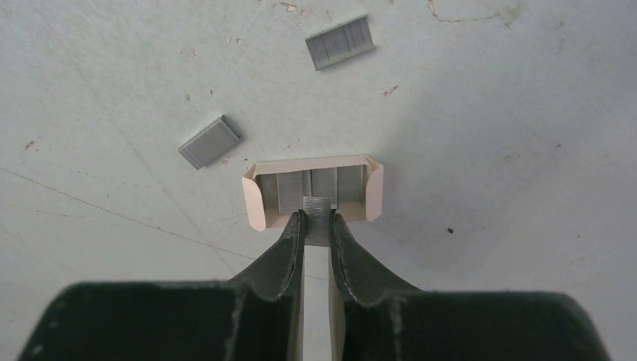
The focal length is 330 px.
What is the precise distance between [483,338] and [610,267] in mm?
272

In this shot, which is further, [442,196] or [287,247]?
[442,196]

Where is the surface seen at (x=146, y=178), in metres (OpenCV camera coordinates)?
(-0.084, -0.001, 0.160)

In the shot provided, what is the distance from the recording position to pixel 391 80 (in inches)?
5.66

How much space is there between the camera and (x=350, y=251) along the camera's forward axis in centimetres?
9.5

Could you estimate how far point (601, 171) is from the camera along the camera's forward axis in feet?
0.585

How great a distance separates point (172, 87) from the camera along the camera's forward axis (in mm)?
138

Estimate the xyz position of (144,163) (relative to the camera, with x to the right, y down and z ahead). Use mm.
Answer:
(-83, -8, 156)

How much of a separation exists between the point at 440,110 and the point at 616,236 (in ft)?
0.527

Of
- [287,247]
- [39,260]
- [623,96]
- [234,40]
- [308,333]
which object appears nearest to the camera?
[287,247]

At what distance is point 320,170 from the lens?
0.518 ft

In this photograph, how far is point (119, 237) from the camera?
17.7 centimetres

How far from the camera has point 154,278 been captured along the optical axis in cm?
19.4

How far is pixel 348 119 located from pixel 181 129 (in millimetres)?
76

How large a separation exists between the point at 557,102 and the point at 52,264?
0.919 ft

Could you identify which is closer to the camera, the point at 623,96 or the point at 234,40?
the point at 234,40

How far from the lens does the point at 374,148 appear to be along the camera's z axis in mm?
161

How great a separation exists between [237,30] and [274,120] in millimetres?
40

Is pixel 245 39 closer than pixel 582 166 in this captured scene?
Yes

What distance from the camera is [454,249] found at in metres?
0.201

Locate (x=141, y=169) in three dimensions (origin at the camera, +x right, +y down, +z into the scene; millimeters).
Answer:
(-85, -5, 157)

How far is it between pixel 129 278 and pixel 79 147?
3.36 inches

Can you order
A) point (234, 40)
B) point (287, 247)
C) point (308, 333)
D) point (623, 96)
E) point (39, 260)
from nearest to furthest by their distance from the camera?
point (287, 247)
point (234, 40)
point (623, 96)
point (39, 260)
point (308, 333)
